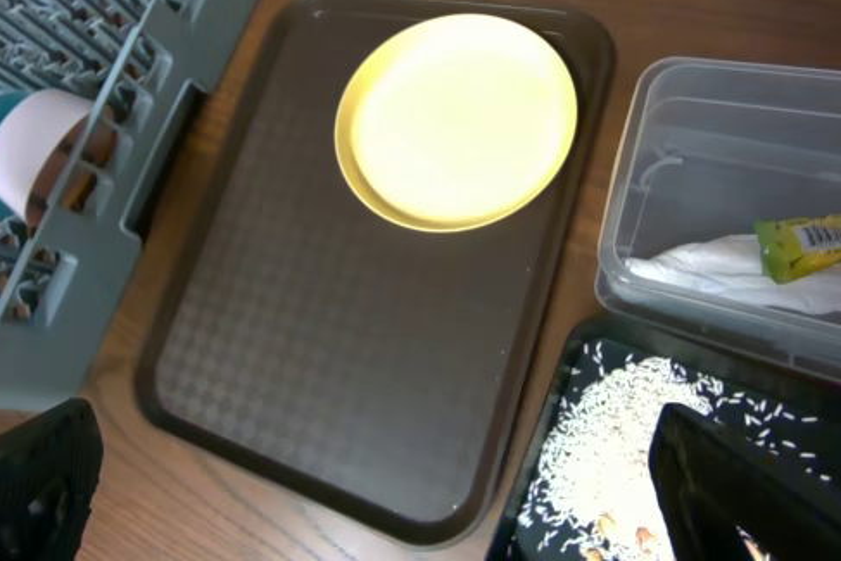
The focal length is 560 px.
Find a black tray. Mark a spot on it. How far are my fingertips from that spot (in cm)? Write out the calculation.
Where the fingertips would meet: pixel (366, 453), depth ≈ 9.5 cm
Black tray: pixel (341, 346), depth ≈ 42.5 cm
Forward = object depth − fingertip depth = 42.5 − 9.5 = 33.0 cm
Right of the fingertips ≈ -2.0 cm
Down from the fingertips ≈ 4.0 cm
Total distance = √(forward² + right² + down²) = √(33.0² + (-2.0)² + 4.0²) = 33.3 cm
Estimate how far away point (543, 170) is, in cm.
40.9
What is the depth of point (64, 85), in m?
0.575
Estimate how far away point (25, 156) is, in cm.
41.4
